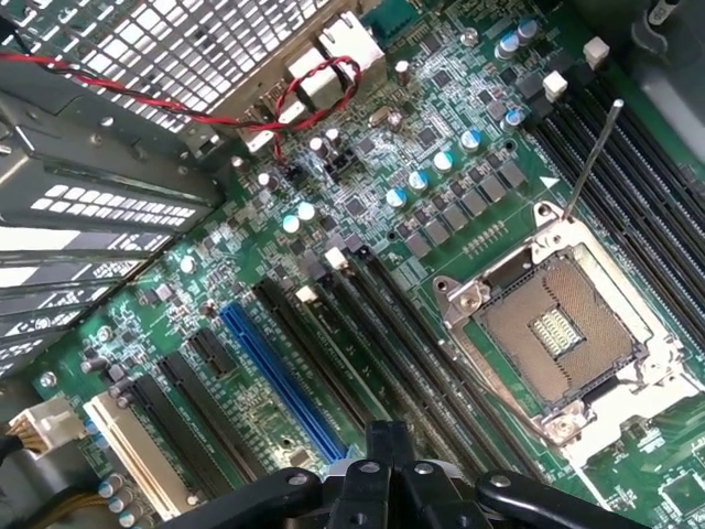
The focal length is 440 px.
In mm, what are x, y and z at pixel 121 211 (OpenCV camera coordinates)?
(-83, -21, 156)

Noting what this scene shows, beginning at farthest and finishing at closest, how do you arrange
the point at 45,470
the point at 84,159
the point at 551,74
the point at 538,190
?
the point at 45,470 → the point at 538,190 → the point at 551,74 → the point at 84,159

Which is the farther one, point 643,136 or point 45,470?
point 45,470

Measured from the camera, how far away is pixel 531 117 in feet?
0.599

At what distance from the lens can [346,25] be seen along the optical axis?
0.567 feet

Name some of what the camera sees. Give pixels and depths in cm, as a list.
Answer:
- open CPU socket [556, 331]: 19.7 cm

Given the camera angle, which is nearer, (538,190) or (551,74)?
(551,74)

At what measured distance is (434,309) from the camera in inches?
8.01

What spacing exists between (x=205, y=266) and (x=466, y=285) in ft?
0.417

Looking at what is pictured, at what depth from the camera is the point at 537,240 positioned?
19.1 centimetres

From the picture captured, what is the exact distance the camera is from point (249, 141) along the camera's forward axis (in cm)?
19.4

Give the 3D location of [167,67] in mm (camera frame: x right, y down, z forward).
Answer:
(-60, -66, 140)

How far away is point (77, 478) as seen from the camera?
0.223 meters

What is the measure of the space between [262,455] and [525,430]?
0.128m

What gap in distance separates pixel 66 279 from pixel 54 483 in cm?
11.5

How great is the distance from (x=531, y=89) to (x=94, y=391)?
10.24 inches

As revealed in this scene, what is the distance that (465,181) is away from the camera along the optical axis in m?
0.198

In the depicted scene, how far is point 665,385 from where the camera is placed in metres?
0.188
